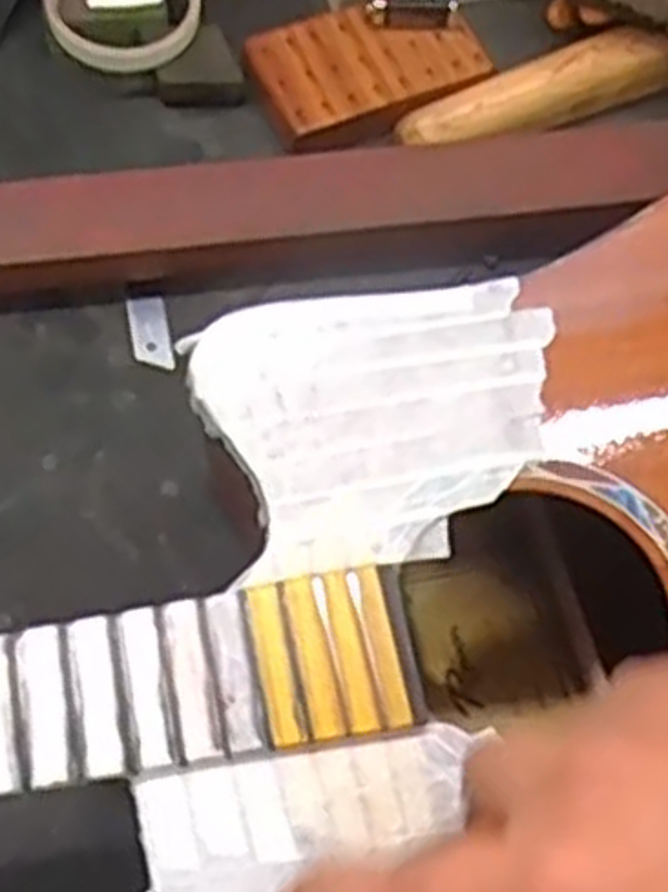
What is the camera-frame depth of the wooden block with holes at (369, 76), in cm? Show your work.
Edge pixels: (264, 106), (476, 36)
Physical size parallel to the image plane ≈ 12.3 cm
Size in the image = sqrt((476 - 264)^2 + (106 - 36)^2) = 223 px
Focal length ≈ 1190 px
Depth = focal length * physical size / size in the image = 1190 * 12.3 / 223 = 65.6 cm
